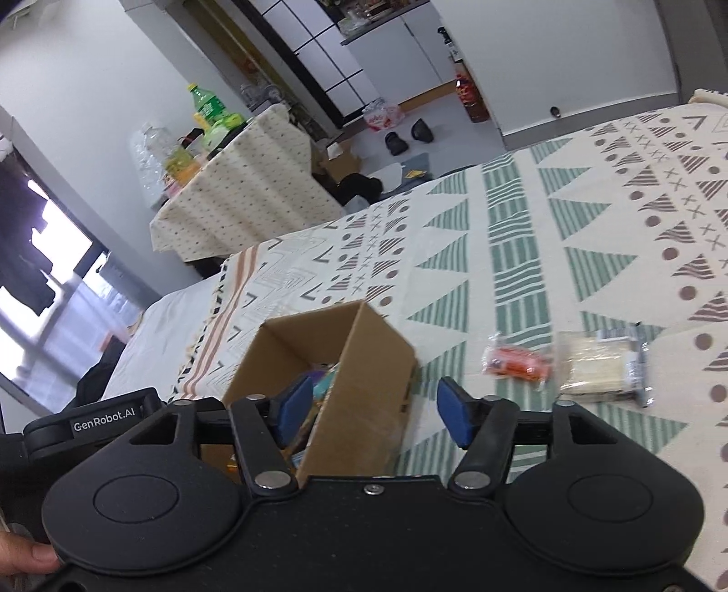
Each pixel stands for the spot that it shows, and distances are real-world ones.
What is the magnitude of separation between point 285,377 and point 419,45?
2.52 m

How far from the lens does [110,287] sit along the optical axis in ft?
7.03

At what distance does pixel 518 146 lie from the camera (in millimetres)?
1289

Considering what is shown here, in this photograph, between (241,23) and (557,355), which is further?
(241,23)

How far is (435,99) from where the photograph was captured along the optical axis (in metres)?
2.21

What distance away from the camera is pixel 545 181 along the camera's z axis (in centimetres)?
38.3

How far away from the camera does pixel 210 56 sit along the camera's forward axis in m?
2.27

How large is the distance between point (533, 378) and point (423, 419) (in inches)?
4.02

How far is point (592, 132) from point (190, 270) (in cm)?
176.4

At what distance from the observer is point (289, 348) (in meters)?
0.38

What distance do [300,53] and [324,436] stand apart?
133.80 inches

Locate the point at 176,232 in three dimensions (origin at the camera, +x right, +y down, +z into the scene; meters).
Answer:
(-0.563, -0.192, 0.842)

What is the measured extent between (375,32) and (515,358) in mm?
2590

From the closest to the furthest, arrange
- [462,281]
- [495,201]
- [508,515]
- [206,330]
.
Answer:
[508,515] < [462,281] < [495,201] < [206,330]

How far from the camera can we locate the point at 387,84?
88.83 inches

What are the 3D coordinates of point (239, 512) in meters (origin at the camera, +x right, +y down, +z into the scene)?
(-0.023, 0.036, 0.046)

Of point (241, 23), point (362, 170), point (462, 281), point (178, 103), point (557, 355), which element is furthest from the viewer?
point (241, 23)

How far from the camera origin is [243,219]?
860 millimetres

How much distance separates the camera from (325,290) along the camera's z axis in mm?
536

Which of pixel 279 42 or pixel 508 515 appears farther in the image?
pixel 279 42

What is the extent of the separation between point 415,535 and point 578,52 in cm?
153.8

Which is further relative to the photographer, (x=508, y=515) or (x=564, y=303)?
(x=564, y=303)

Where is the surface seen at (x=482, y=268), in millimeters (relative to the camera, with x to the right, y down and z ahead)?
(121, -34, 363)
